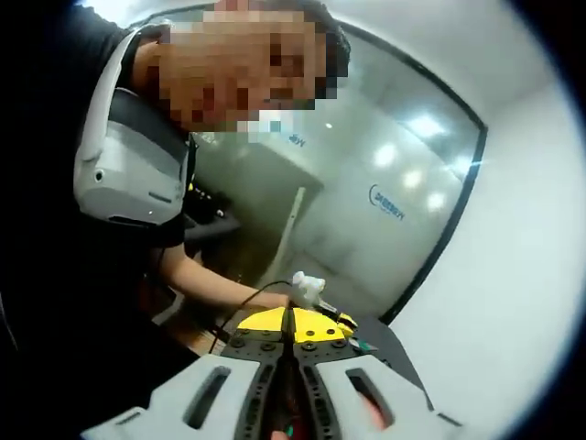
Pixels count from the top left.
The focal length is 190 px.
Range to pixel (x=360, y=276)? Use a full sentence.
Answer: From the viewpoint of this photo, pixel (x=360, y=276) is 98.2 cm away.
what is distance between pixel (x=245, y=165) and pixel (x=286, y=178)
Use a full sentence.
Answer: The real-world distance between pixel (x=245, y=165) and pixel (x=286, y=178) is approximately 23.6 cm.
Could you estimate how far pixel (x=413, y=96) is from the camera? Use a full sentence.
Answer: From the lens, pixel (x=413, y=96) is about 83.4 cm away.
How far away from the viewer does pixel (x=268, y=276) sit? Use a full sentence.
Answer: Pixel (x=268, y=276) is at a depth of 105.8 cm.
